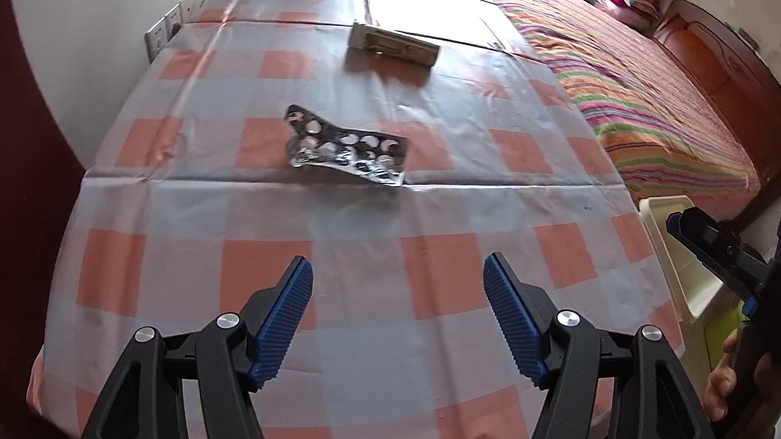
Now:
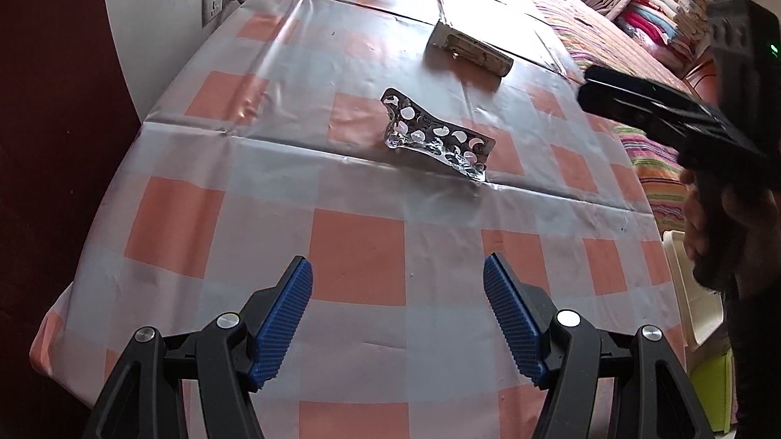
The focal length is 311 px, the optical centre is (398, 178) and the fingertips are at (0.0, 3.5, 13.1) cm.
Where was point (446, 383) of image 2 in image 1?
[370, 405]
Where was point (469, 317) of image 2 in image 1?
[393, 333]
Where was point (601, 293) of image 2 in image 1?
[562, 285]
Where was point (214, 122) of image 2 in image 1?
[137, 170]
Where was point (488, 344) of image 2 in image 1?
[419, 360]
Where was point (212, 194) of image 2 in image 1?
[137, 239]
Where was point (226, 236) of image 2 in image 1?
[150, 276]
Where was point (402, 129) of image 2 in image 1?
[310, 144]
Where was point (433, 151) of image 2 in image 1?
[341, 162]
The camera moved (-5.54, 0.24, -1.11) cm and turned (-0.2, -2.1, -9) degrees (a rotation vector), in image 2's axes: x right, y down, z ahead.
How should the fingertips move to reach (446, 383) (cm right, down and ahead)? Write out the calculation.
Match in image 1: (370, 405)
Lens distortion: too large to triangulate
Depth ~ 14.4 cm
Right of the camera ~ 2.7 cm
Down from the camera ~ 11.4 cm
From the fingertips = (right, down, depth) - fingertips = (2.7, 11.4, 14.4) - (0.0, 3.5, 13.1) = (2.7, 7.9, 1.3) cm
Between the fingers? no
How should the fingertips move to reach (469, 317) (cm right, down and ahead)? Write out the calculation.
Match in image 1: (393, 333)
Lens distortion: too large to triangulate
Depth ~ 17.2 cm
Right of the camera ~ 4.3 cm
Down from the camera ~ 8.4 cm
From the fingertips = (right, down, depth) - fingertips = (4.3, 8.4, 17.2) - (0.0, 3.5, 13.1) = (4.3, 4.9, 4.1) cm
Between the fingers? no
